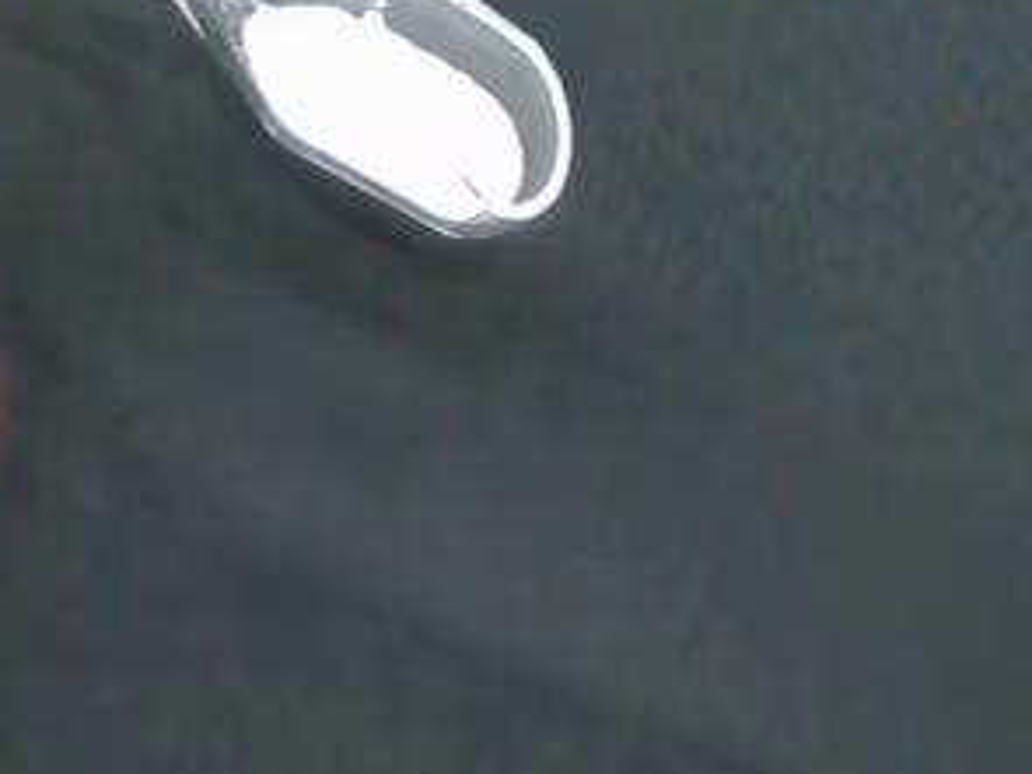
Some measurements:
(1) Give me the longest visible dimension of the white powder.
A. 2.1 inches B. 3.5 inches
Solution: A. 2.1 inches
